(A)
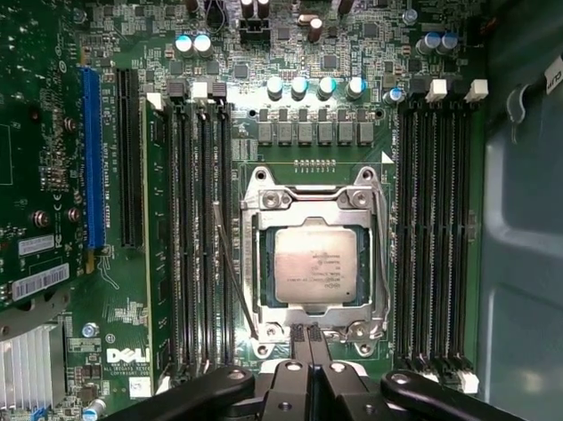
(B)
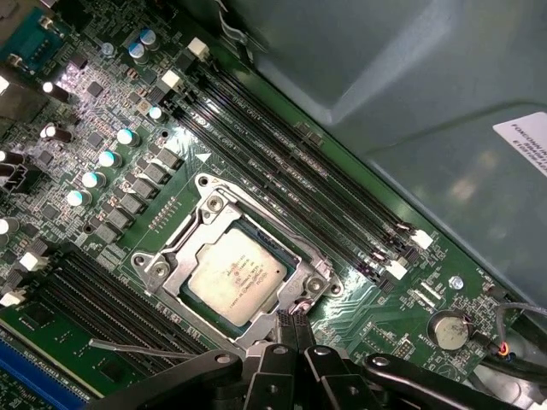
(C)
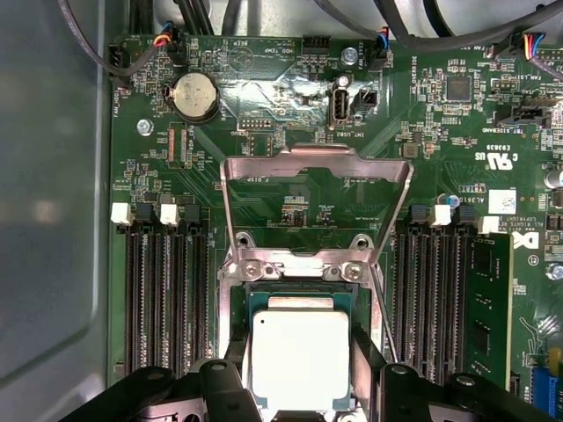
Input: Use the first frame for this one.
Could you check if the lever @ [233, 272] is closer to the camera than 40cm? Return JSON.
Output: {"answer": true}
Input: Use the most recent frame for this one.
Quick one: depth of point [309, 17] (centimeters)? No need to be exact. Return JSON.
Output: {"answer_cm": 17}
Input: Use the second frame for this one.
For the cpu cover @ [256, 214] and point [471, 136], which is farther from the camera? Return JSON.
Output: {"answer": "cpu cover @ [256, 214]"}
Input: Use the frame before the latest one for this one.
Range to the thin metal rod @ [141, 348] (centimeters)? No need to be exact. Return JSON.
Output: {"answer_cm": 18}
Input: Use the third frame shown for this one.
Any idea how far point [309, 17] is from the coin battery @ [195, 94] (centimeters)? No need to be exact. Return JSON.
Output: {"answer_cm": 7}
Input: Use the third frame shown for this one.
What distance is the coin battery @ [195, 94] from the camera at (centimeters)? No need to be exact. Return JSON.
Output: {"answer_cm": 16}
